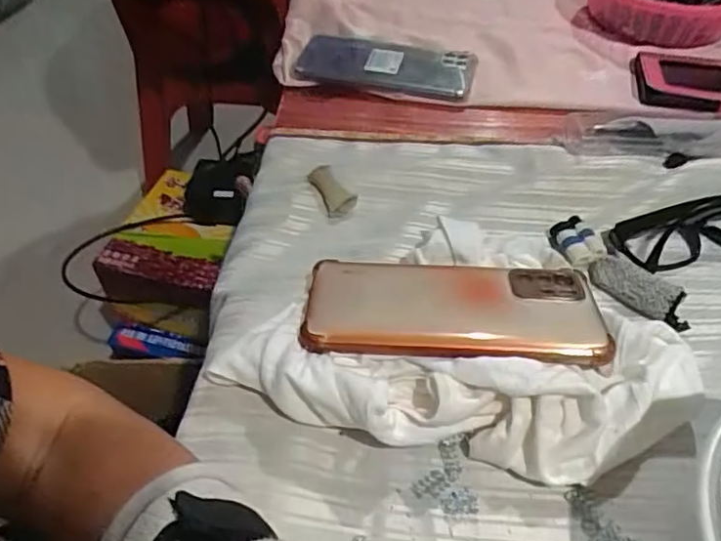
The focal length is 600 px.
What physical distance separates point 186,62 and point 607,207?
65.2 centimetres

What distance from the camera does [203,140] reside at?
85.4 cm

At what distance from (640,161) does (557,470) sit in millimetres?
274

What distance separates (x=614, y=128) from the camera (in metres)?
0.471

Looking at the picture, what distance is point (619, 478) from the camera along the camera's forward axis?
11.66 inches

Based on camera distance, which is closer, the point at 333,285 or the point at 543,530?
the point at 543,530

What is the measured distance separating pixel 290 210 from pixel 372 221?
6.0 centimetres

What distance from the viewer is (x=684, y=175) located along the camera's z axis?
17.43 inches

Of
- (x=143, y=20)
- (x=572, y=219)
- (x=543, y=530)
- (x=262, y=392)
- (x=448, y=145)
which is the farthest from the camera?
(x=143, y=20)

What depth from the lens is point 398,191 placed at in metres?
0.452

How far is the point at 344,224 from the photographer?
1.416 feet

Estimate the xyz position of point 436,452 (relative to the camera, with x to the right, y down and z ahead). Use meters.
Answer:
(0.039, 0.094, 0.308)

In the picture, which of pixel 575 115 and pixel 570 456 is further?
pixel 575 115

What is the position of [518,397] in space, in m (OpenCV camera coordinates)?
(0.078, 0.063, 0.294)

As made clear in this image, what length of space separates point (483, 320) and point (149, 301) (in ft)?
1.909

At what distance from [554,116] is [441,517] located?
1.268ft

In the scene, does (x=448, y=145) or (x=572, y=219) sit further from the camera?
(x=448, y=145)

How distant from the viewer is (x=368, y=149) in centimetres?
49.3

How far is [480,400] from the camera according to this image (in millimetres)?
298

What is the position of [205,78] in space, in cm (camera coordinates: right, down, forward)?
(-21.8, -27.0, 83.9)

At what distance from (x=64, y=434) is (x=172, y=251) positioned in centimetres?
58.6

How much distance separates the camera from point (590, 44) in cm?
64.5

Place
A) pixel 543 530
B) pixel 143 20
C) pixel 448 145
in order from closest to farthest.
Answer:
1. pixel 543 530
2. pixel 448 145
3. pixel 143 20
